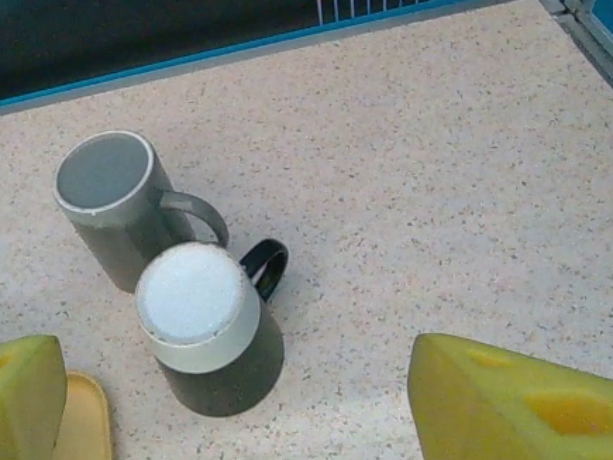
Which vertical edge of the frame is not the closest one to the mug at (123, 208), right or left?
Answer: Right.
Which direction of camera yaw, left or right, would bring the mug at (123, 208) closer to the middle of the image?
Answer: Left.
